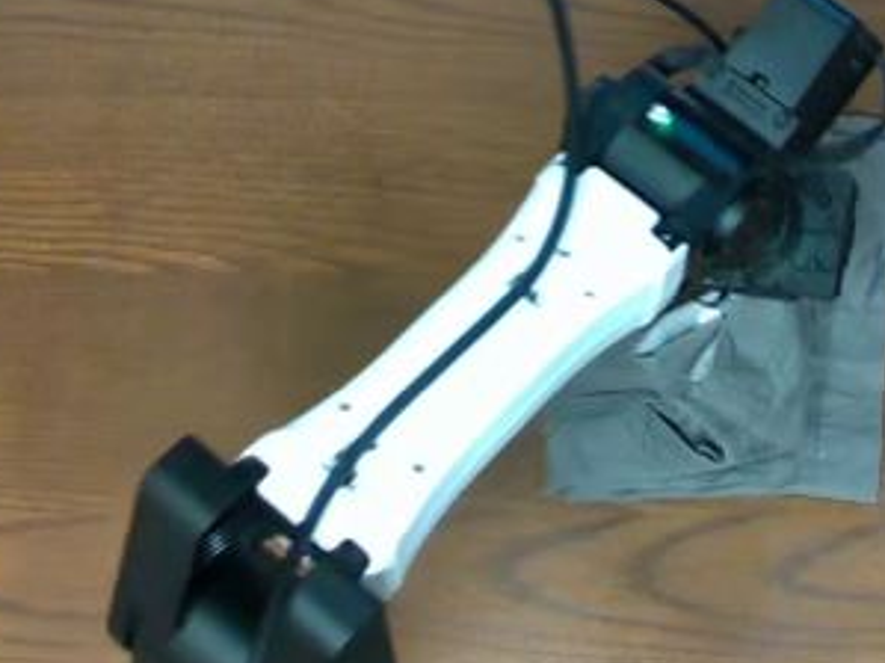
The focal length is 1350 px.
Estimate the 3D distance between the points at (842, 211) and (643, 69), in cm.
17.9
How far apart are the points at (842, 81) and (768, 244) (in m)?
0.089
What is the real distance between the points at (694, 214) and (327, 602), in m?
0.197
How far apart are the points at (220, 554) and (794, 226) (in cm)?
32.2
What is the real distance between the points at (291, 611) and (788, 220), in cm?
33.0
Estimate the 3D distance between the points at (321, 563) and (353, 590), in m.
0.014
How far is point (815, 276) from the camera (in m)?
0.681
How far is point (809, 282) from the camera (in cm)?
68.2
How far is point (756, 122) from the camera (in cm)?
57.3
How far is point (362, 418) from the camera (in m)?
0.463
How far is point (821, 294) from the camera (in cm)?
67.9
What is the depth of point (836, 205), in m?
0.680
